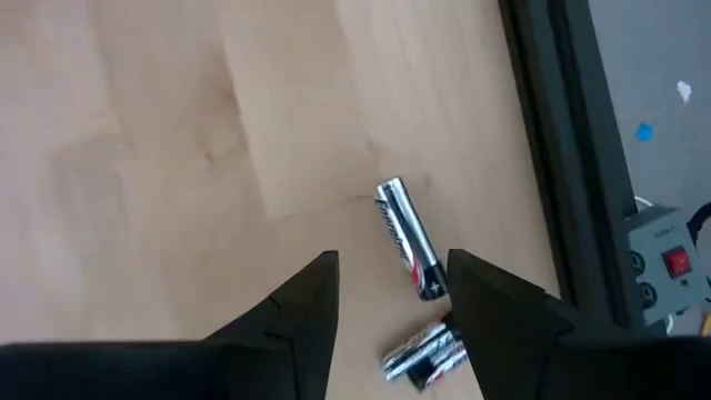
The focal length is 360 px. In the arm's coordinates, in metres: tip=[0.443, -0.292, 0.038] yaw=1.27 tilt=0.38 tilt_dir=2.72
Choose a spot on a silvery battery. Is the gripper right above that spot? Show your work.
Silvery battery: at (404, 240)
Where the gripper would land: (380, 249)
Gap right in the picture ≈ 0.008 m
Gap up in the picture ≈ 0.004 m
Picture right, in the arm's axes = (cos(yaw), sin(yaw)) = (cos(1.27), sin(1.27)) = (0.296, 0.955)
Picture up, in the arm's axes = (-sin(yaw), cos(yaw)) = (-0.955, 0.296)
Move = gap right * picture right + gap up * picture up = 0.008 * (0.296, 0.955) + 0.004 * (-0.955, 0.296) = (-0.001, 0.009) m
New position = tip + move = (0.443, -0.292) + (-0.001, 0.009) = (0.442, -0.283) m
Length of the move = sqrt((-0.001)^2 + 0.009^2) = 0.009 m
Lined up (within 0.02 m)? 0.009 < 0.02, so yes
